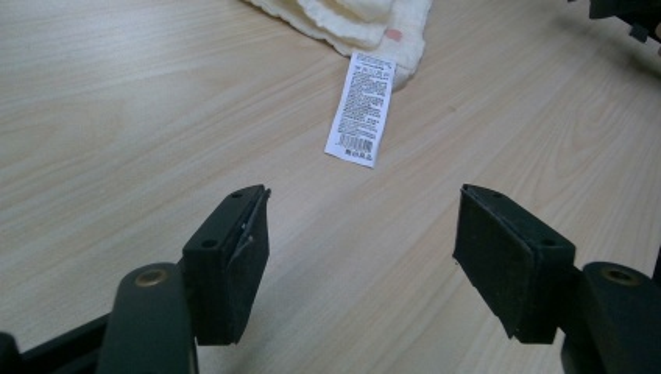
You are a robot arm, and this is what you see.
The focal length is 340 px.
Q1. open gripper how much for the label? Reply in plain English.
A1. Best guess: 2.9 cm.

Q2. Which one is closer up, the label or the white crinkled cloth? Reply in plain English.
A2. The label is the nearer one.

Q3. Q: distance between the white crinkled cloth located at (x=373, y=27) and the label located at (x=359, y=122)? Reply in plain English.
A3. Around 10.6 cm, point to point.

